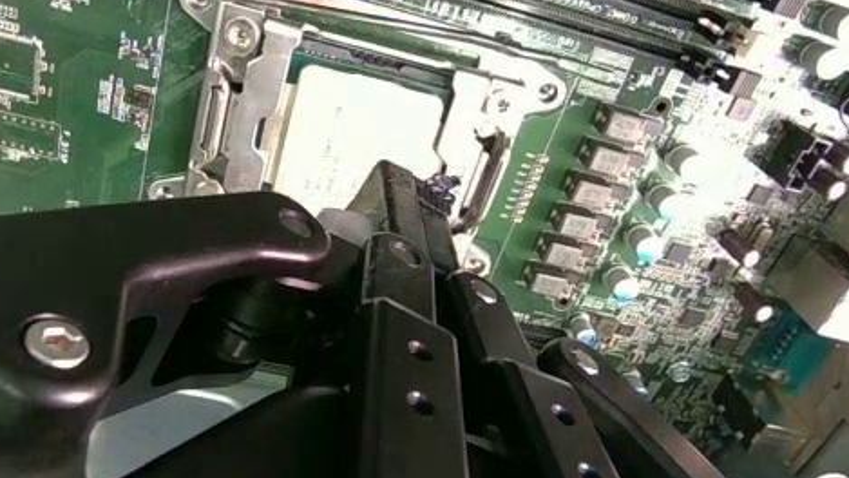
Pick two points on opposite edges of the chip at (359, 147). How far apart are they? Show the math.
Physical size ≈ 4.2 cm
Edge pixels: (284, 132), (438, 164)
Apparent size = √((438 - 284)² + (164 - 132)²) = 157 px
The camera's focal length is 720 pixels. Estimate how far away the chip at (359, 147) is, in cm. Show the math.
Distance = focal length × physical size / apparent size = 720 × 4.2 / 157 = 19.3 cm
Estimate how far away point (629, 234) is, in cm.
21.3
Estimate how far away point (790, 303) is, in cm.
21.1
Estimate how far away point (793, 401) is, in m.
0.230
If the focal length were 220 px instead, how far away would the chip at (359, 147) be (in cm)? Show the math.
Distance = focal length × physical size / apparent size = 220 × 4.2 / 157 = 5.9 cm
